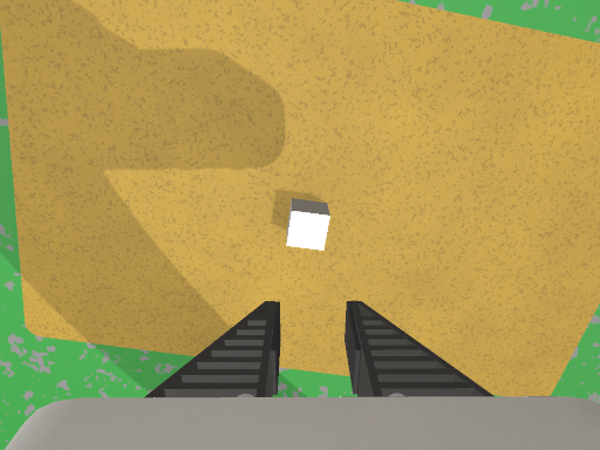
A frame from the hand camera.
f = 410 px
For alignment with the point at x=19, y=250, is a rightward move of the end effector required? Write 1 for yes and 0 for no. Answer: 0
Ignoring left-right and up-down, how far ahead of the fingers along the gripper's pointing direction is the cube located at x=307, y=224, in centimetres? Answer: Roughly 9.9 cm
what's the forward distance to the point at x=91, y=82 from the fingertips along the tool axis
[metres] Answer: Roughly 0.120 m
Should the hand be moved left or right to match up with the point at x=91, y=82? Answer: Left
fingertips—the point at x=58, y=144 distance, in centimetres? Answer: Roughly 19.4 cm
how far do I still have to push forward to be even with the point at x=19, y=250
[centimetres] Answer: Roughly 11.8 cm
